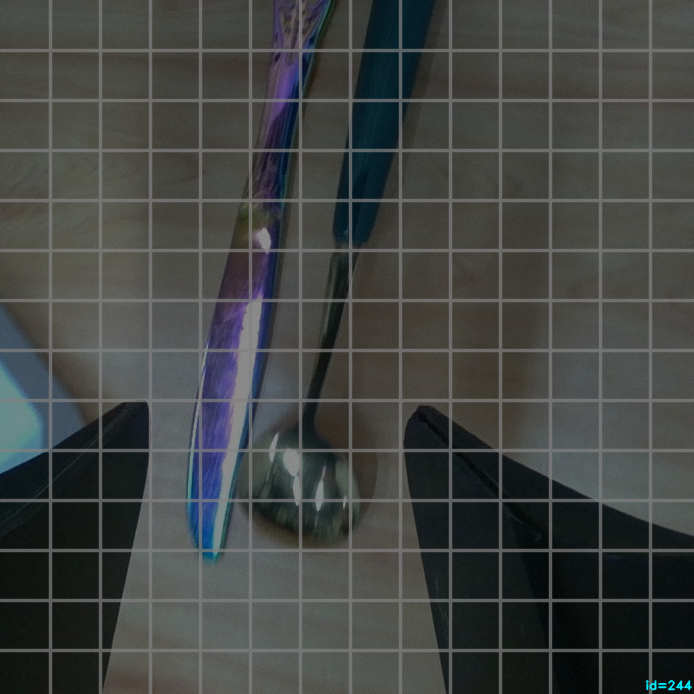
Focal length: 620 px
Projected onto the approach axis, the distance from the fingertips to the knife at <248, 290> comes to 53 millimeters.
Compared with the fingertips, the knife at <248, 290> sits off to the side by 8 millimeters left.
